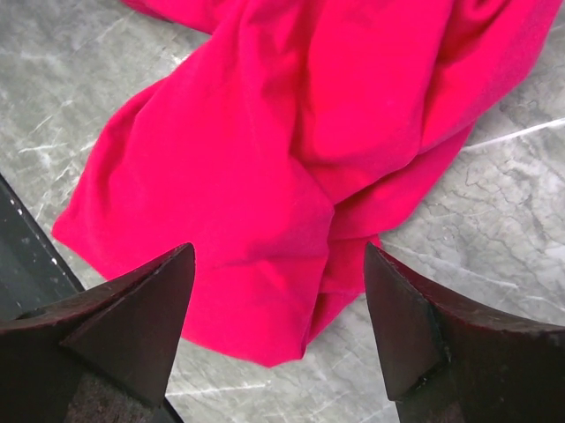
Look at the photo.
The side-to-side move that centers the gripper on the red cloth at pixel [295, 140] is 0.8 cm right.
Measured along the approach axis, the fingertips are short of the red cloth at pixel [295, 140] by 4.0 cm.
